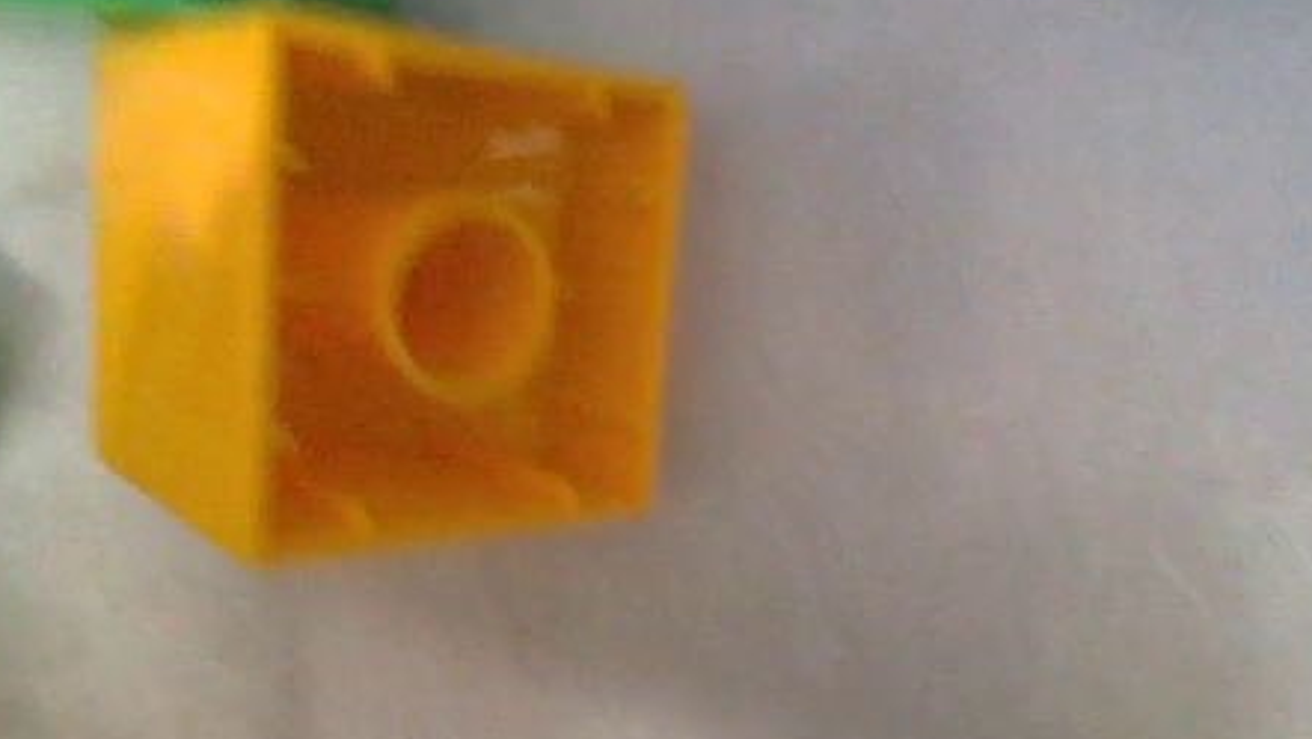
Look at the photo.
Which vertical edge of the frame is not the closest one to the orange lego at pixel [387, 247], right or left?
Right.
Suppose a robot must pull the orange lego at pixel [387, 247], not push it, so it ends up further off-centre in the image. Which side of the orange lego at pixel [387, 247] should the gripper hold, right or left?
Left.
